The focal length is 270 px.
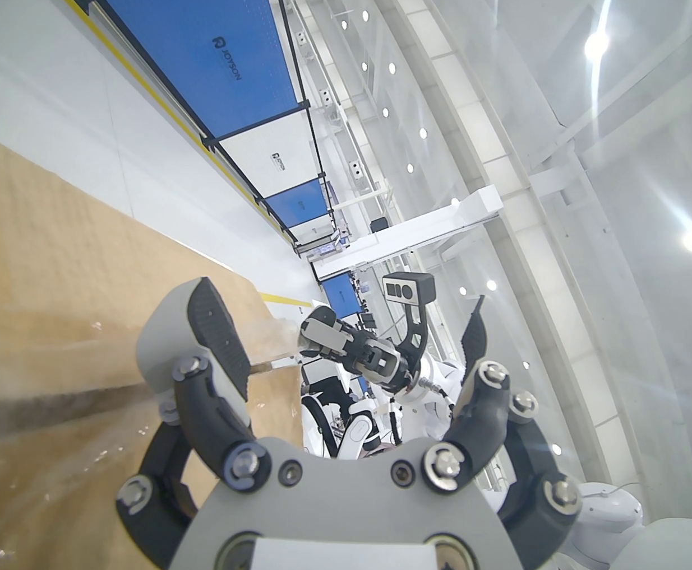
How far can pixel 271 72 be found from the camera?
2196 mm

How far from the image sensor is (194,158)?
2.279 m

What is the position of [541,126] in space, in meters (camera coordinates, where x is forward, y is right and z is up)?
(6.752, 5.193, 4.231)

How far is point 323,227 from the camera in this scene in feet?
19.103

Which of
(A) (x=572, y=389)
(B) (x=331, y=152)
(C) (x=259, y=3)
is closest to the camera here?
(C) (x=259, y=3)

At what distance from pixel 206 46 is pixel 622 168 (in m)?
8.191

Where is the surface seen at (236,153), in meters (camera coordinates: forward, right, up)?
(2.919, -1.204, 1.461)

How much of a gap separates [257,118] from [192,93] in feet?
2.052

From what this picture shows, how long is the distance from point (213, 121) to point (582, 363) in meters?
9.149

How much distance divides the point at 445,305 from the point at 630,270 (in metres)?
5.238

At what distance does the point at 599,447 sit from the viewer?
20.303 ft

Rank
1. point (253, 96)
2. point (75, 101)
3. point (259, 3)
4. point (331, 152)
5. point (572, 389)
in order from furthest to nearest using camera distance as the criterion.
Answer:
point (331, 152) > point (572, 389) > point (253, 96) > point (259, 3) > point (75, 101)

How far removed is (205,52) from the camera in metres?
1.854

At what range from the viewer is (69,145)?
3.349 feet

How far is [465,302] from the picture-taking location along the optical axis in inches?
388.27

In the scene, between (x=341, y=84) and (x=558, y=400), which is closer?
(x=558, y=400)

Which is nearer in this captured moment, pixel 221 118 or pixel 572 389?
pixel 221 118

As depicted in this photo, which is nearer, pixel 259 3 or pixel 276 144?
pixel 259 3

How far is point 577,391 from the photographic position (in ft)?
21.549

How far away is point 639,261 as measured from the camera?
18.929 ft

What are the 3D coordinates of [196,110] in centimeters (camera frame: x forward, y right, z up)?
(226.7, -130.8, 153.1)

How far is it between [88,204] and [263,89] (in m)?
2.826

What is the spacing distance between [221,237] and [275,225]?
8.267 feet
